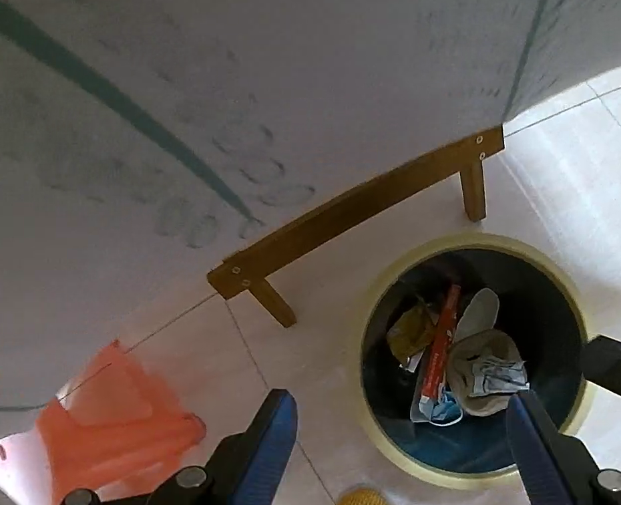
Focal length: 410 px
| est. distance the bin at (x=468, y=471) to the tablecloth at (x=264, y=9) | 0.400 m |
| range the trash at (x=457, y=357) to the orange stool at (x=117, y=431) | 0.459 m |
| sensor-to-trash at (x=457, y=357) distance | 0.478 m |
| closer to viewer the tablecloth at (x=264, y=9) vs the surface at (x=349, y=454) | The tablecloth at (x=264, y=9) |
